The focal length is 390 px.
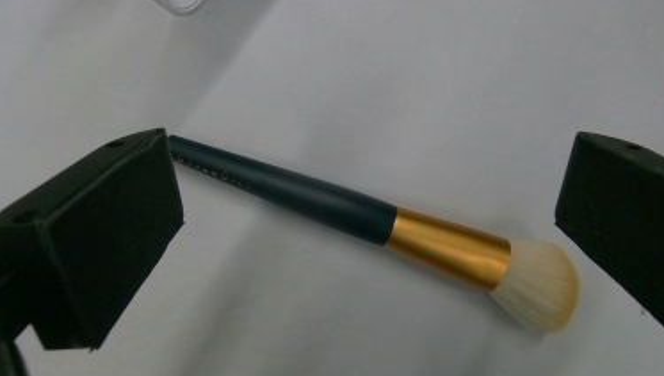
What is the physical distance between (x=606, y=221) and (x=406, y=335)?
98mm

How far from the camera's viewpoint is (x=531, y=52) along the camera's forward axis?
0.174 metres

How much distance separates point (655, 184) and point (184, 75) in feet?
0.525

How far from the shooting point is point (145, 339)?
0.149m

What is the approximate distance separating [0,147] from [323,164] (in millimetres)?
126

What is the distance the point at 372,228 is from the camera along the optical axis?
0.146 metres

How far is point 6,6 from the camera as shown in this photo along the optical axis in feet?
0.530

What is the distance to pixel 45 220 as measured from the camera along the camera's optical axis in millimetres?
55

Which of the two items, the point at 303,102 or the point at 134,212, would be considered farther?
the point at 303,102

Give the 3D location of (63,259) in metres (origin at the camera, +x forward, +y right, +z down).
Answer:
(0.058, -0.039, 0.010)

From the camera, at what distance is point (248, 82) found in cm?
16.4

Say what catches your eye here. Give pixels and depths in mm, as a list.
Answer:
- makeup brush (362, 221): 146 mm

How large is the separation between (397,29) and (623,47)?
4.37 inches

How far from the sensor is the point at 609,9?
179 mm

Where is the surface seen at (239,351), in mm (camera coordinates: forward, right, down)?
(150, -35, 62)

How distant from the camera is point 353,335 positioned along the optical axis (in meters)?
0.153

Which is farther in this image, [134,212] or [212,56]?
[212,56]
